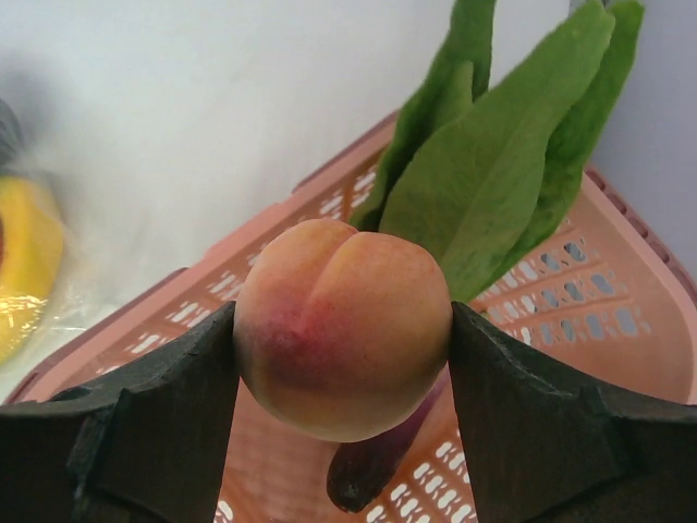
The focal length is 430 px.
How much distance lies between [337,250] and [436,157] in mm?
78

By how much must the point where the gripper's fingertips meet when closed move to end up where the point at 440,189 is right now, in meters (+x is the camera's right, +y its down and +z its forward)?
(0.040, -0.048, 0.034)

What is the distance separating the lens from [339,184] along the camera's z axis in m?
0.199

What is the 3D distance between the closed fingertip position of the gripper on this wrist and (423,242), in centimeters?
6.9

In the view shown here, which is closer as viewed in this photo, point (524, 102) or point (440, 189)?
point (524, 102)

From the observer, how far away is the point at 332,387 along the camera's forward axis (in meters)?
0.111

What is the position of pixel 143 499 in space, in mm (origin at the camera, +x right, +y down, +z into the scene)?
(-20, 23, 40)

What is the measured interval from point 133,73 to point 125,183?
0.103m

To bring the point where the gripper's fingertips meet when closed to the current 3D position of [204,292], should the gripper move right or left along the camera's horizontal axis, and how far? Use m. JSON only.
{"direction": "left", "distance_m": 0.066}

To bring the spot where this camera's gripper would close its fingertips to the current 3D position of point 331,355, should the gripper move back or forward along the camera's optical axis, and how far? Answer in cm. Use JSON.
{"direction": "back", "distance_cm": 3.9}

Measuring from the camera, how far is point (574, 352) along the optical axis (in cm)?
26.4

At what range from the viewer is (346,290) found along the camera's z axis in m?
0.114

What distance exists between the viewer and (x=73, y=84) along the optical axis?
364 mm

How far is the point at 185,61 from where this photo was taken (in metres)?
0.380

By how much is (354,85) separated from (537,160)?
0.263 m

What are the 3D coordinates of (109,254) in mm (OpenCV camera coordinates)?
(-195, -5, 339)

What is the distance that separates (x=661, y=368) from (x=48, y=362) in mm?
271

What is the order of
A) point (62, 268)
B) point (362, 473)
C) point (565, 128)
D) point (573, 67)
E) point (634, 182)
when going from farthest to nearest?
point (634, 182) → point (62, 268) → point (362, 473) → point (565, 128) → point (573, 67)

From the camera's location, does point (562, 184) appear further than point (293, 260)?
Yes

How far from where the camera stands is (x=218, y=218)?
1.164 feet

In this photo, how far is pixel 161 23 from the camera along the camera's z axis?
385 mm

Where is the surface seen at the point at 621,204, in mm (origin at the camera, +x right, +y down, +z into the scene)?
(131, -28, 205)

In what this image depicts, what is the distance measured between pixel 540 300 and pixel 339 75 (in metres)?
0.267

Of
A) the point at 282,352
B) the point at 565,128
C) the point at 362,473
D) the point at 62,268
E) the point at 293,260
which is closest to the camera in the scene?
the point at 282,352

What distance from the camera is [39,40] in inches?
14.50

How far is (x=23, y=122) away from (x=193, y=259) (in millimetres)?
186
